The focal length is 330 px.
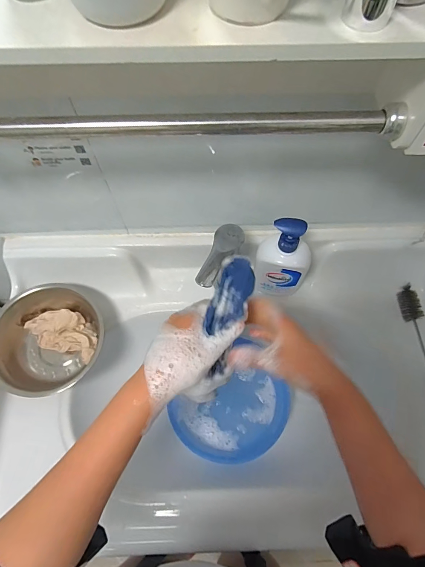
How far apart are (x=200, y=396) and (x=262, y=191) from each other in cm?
35.6

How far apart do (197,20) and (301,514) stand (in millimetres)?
671

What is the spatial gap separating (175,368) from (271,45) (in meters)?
0.27

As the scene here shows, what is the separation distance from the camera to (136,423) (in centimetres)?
29.8

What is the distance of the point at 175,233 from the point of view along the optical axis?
0.60 m

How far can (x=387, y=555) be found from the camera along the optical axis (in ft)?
0.92

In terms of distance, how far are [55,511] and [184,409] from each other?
36.7cm

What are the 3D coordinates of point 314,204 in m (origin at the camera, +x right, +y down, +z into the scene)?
(0.179, -0.138, 0.578)

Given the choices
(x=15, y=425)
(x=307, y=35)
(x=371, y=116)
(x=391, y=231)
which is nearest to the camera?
(x=307, y=35)

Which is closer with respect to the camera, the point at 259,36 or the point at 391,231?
the point at 259,36

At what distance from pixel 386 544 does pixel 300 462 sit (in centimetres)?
33.0

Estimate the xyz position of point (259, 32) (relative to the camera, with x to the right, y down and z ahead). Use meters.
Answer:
(0.034, -0.178, 0.239)

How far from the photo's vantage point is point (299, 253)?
53.9 cm

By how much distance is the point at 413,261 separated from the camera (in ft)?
2.01

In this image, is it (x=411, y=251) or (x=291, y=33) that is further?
(x=411, y=251)

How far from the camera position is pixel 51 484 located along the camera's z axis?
28.7 cm

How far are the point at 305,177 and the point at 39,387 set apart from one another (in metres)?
0.57

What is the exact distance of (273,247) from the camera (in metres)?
0.55

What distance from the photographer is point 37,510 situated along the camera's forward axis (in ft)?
0.90

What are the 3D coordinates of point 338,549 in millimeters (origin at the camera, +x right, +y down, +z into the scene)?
(125, 264, 319)

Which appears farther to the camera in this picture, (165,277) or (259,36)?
(165,277)

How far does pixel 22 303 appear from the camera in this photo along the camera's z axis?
0.60m

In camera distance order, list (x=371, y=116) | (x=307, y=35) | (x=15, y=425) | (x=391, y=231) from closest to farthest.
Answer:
1. (x=307, y=35)
2. (x=371, y=116)
3. (x=15, y=425)
4. (x=391, y=231)
